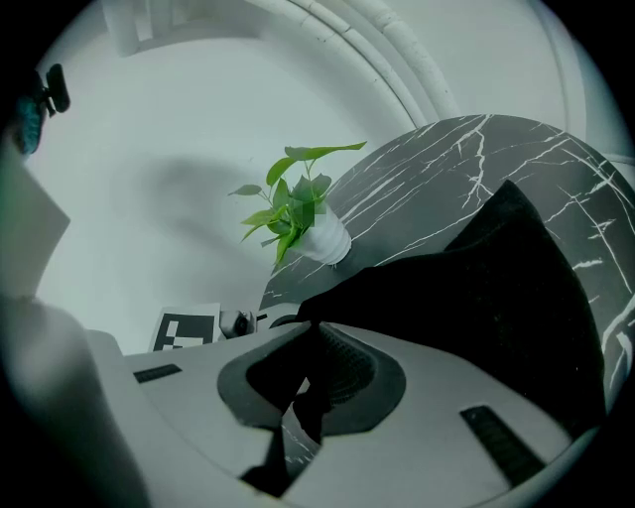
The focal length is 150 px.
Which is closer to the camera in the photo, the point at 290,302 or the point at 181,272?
the point at 290,302

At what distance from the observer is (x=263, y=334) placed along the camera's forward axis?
0.084 meters

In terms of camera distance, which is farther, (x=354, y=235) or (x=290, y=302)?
(x=290, y=302)

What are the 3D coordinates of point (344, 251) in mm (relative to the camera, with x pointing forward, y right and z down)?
(270, 50, -1)

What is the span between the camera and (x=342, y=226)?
0.875 feet

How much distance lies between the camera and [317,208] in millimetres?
219

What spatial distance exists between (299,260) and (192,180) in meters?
0.441

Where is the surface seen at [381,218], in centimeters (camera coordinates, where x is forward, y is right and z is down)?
(25.7, 11.7, -6.0)

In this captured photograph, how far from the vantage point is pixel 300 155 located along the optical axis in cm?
21.9

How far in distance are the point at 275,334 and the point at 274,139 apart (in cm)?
65.2

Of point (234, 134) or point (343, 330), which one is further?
point (234, 134)

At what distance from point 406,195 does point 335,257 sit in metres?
0.169

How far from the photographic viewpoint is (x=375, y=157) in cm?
40.2

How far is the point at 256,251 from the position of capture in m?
0.509

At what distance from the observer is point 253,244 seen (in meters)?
0.504

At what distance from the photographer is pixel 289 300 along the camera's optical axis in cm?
34.5

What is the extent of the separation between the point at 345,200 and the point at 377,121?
0.540 m
